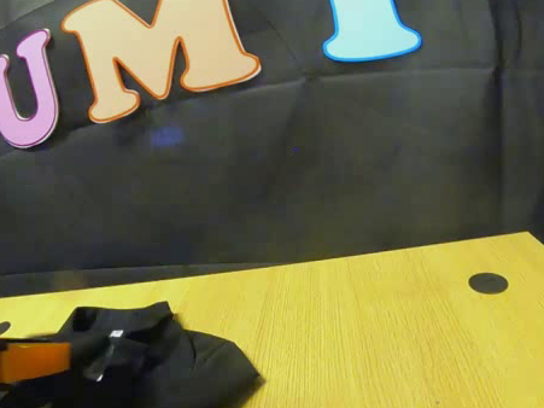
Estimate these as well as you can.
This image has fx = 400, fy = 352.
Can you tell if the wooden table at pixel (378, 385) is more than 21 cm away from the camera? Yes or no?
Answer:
Yes.
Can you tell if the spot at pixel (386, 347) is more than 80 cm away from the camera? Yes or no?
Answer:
No.
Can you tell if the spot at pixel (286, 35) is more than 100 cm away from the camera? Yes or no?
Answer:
No.
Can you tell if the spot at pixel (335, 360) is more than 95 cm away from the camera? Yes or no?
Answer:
No.
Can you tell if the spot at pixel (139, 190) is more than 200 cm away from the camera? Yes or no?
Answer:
No.
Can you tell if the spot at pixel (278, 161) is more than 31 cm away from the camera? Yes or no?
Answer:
Yes.
